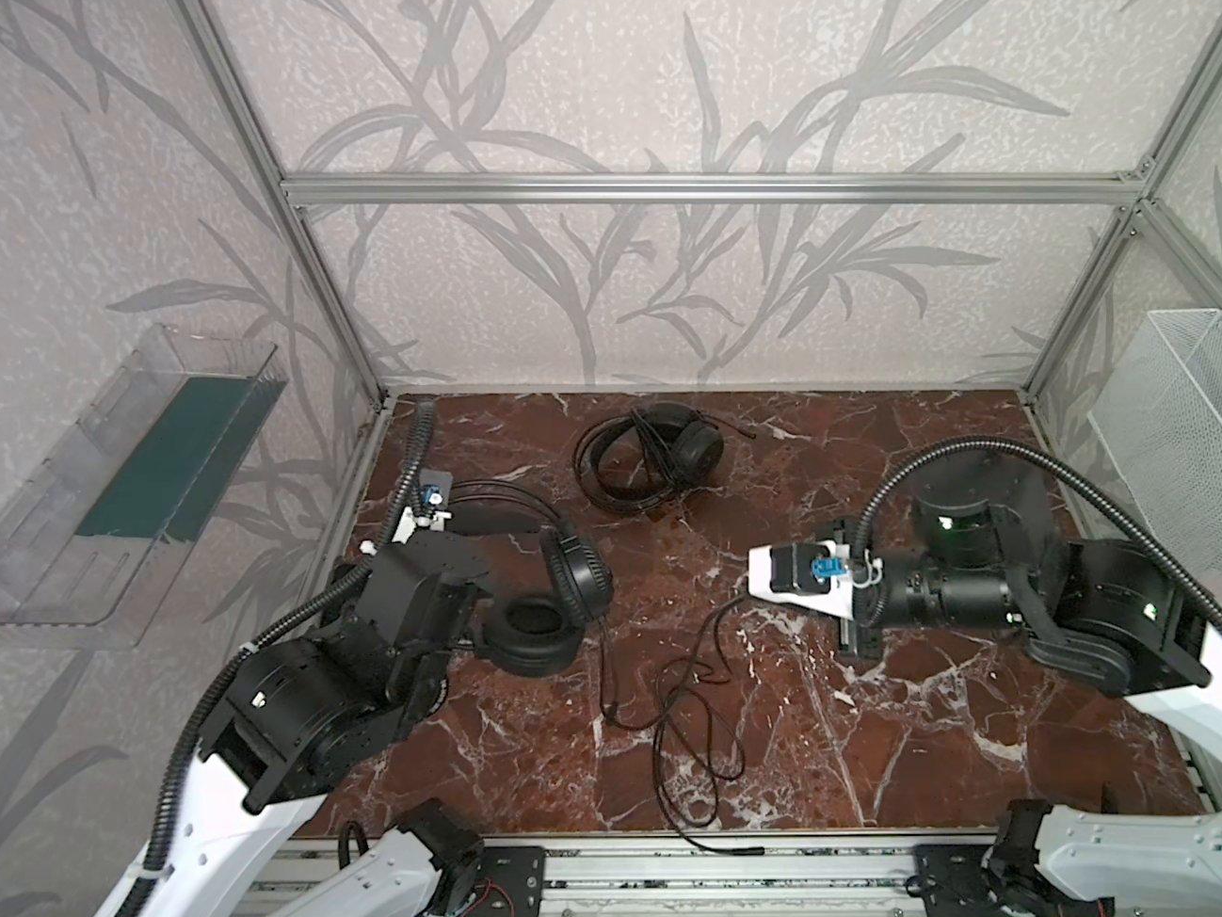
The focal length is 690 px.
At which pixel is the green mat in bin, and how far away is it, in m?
(167, 488), 0.631 m
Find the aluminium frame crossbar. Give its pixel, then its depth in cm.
(1056, 190), 95.8 cm
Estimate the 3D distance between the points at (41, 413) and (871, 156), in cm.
98.0
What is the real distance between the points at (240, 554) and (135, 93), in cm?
54.0
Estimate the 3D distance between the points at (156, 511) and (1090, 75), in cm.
114.7
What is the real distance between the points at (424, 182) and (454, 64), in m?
0.17
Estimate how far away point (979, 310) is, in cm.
116.1
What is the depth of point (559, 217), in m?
1.03
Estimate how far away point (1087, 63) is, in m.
0.86
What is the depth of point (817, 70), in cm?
87.1
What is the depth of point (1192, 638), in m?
0.40
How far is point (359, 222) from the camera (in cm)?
101.8
